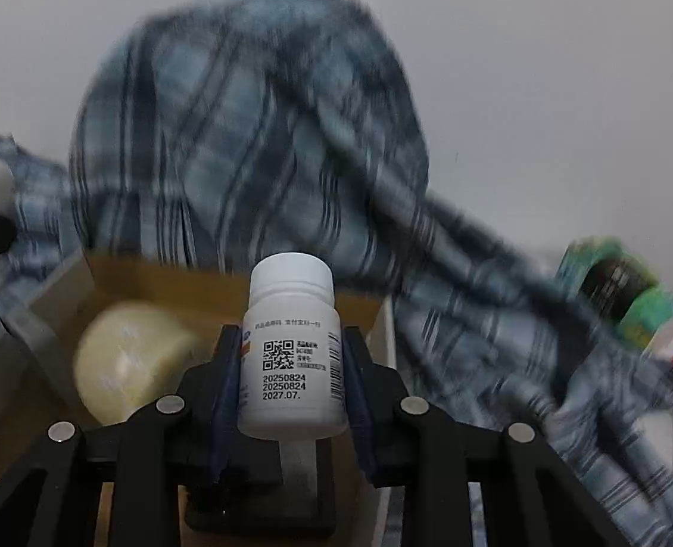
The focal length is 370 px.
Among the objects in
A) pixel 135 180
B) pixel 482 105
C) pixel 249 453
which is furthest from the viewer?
pixel 482 105

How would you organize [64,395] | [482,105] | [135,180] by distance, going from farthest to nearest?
[482,105]
[135,180]
[64,395]

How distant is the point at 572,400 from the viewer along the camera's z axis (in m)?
0.156

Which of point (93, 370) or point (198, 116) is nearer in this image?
point (93, 370)

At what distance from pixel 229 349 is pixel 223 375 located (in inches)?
0.54

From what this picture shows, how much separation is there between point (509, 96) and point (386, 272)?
221mm

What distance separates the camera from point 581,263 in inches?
11.88

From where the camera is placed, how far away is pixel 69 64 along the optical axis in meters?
0.297

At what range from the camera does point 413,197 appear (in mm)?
202

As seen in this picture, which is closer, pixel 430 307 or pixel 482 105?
pixel 430 307

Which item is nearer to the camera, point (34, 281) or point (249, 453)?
point (249, 453)

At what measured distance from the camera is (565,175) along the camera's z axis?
336 mm

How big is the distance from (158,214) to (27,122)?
35.5cm

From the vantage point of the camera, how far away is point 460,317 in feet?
0.765

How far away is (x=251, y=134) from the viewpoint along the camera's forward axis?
19.6 centimetres

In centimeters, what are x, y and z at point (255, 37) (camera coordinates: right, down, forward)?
(-4.2, -13.2, 17.0)

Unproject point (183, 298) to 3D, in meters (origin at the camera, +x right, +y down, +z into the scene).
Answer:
(-0.111, 0.020, 0.253)

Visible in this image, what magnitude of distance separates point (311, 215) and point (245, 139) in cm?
6.1

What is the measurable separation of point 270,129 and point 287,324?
0.439 feet

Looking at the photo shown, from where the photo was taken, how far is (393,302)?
25.2cm

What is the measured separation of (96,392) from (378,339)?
162 mm

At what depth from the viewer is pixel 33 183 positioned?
26.1 cm

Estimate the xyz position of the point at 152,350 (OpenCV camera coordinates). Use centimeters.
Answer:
(-8.2, 3.7, 14.9)
